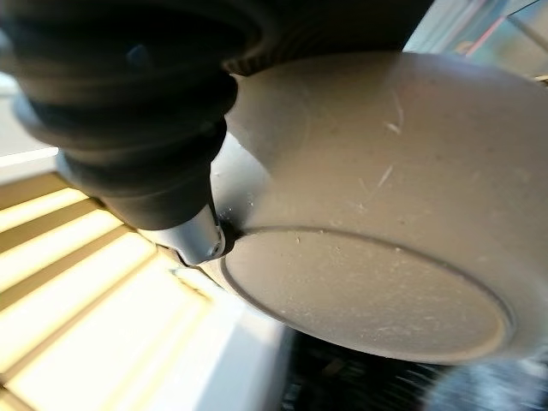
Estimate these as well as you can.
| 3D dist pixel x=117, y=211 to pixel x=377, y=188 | 8.0 centimetres. |
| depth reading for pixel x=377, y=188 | 8.9 centimetres. |
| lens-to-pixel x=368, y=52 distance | 7.2 centimetres. |
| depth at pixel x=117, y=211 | 7.9 centimetres. |
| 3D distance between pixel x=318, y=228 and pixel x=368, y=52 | 5.9 centimetres. |
